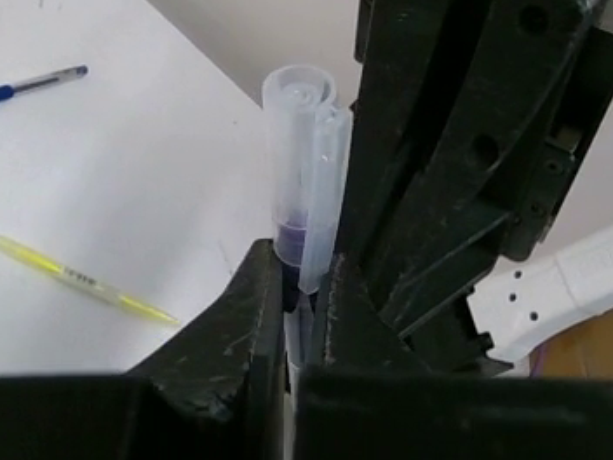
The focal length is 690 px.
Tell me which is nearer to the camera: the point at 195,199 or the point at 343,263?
the point at 343,263

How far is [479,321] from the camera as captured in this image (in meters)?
0.535

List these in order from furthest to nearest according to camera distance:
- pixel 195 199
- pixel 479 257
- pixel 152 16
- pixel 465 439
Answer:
pixel 152 16 → pixel 195 199 → pixel 479 257 → pixel 465 439

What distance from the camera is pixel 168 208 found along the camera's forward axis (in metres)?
0.580

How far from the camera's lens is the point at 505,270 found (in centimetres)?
53.2

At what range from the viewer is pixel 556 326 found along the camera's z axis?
20.06 inches

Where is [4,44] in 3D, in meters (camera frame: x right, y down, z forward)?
(-0.236, -0.146, 0.535)

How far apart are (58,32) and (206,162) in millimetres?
171

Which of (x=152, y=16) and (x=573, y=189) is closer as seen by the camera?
(x=152, y=16)

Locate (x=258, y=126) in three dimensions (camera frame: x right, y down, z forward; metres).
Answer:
(-0.051, -0.112, 0.738)

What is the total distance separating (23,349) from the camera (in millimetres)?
432

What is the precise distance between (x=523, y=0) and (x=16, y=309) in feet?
1.273

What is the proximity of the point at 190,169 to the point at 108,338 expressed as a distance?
19.6 centimetres

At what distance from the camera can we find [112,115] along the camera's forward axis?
58.4 cm

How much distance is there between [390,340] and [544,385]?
2.31 inches

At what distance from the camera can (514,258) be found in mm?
217

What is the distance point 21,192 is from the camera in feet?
1.586

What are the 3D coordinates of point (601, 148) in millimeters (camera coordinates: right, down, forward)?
(337, -92, 761)

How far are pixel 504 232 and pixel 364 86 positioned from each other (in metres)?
0.066

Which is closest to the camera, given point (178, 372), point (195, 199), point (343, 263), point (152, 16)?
point (178, 372)

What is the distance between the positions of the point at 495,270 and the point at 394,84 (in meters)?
0.395

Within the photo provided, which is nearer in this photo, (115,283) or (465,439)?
(465,439)

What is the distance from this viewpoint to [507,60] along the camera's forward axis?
0.154 metres
